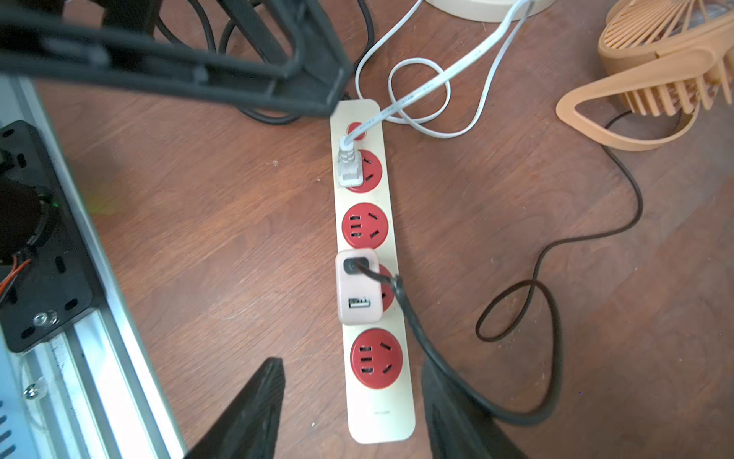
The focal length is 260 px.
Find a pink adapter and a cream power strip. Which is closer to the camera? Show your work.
Pink adapter: at (358, 292), depth ≈ 14.6 cm
Cream power strip: at (382, 421), depth ≈ 17.2 cm
Comparison: 14.6 < 17.2
Closer: pink adapter
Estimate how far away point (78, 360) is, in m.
0.21
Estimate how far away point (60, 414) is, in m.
0.20
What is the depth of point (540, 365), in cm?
20.9
